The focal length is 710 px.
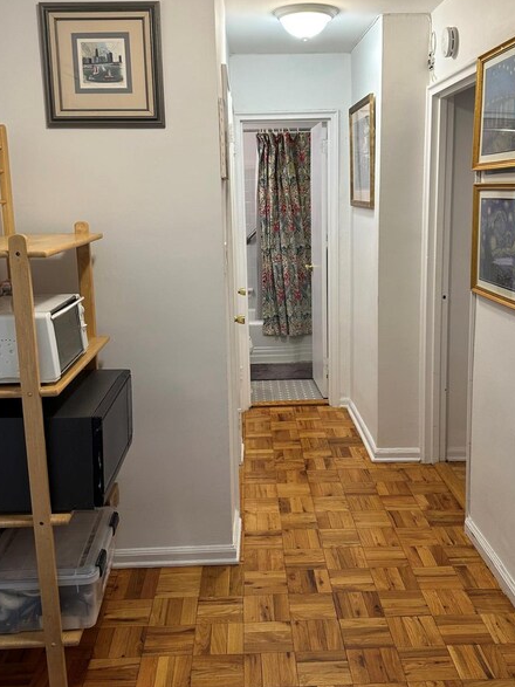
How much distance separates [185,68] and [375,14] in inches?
56.3

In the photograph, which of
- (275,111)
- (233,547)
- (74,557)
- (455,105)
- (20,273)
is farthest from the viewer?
(275,111)

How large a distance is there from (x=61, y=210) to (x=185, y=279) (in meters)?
0.52

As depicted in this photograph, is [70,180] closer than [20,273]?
No

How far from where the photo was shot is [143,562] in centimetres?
290

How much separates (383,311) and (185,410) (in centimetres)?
146

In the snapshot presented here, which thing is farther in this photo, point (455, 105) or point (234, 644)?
point (455, 105)

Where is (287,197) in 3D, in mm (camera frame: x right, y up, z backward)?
(255, 1253, -6041)

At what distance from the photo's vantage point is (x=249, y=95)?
177 inches

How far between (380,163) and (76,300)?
6.58ft

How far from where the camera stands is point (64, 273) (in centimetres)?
268

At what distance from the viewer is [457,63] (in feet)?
9.90

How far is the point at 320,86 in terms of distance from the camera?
14.8 ft

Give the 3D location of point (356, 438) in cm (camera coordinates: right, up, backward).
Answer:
(60, -57, -433)

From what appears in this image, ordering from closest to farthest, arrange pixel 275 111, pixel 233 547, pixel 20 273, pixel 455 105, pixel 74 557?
pixel 20 273 → pixel 74 557 → pixel 233 547 → pixel 455 105 → pixel 275 111

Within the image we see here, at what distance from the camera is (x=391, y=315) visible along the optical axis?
381 centimetres

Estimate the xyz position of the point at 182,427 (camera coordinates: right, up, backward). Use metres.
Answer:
(-0.30, -0.33, -2.81)

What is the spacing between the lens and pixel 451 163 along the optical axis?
3502 millimetres

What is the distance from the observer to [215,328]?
2719 millimetres

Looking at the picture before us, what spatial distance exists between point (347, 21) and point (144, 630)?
2997 millimetres

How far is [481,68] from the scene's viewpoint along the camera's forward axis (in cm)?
267

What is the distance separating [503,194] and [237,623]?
1801mm

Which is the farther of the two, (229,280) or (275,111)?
(275,111)
